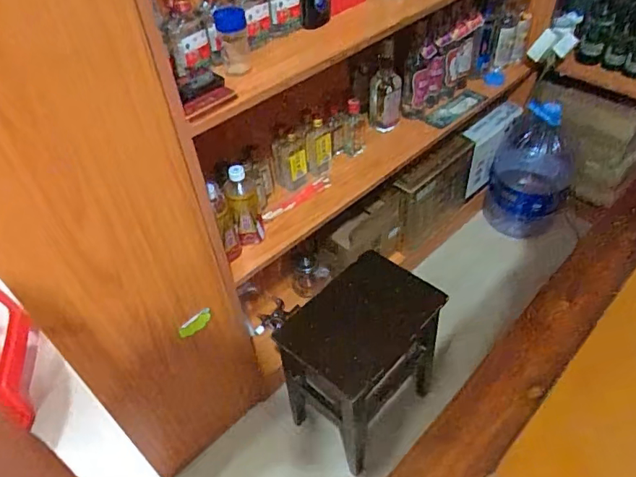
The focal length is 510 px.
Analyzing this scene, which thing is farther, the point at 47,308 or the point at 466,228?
the point at 466,228

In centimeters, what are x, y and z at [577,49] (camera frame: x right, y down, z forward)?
(86.8, -63.1, 169.2)

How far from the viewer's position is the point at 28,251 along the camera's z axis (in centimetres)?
72.1

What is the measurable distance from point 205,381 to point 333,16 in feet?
2.81

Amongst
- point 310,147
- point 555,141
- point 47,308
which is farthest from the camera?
point 555,141

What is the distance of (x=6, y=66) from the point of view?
59.7 cm

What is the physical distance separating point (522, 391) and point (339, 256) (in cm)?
96.1

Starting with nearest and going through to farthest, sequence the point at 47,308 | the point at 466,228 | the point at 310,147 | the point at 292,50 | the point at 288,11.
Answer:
the point at 47,308, the point at 292,50, the point at 288,11, the point at 310,147, the point at 466,228

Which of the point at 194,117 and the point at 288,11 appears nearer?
the point at 194,117

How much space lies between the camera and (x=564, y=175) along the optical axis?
1.71m

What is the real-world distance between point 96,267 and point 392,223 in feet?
3.03

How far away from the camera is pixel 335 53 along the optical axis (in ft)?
3.07

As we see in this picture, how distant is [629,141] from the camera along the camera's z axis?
159.8cm

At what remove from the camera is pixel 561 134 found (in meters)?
1.66

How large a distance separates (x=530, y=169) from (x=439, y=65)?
57.5 cm

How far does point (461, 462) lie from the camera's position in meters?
0.48

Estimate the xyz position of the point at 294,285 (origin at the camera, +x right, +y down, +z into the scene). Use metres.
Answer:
(-0.068, 0.136, 1.474)

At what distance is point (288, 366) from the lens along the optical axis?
1.15 m

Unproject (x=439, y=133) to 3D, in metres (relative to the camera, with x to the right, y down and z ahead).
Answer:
(0.337, -0.291, 1.403)

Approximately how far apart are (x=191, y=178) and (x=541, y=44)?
49.55 inches

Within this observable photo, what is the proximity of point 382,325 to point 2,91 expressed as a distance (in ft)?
2.63

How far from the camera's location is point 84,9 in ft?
2.07

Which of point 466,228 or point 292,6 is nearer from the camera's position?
point 292,6
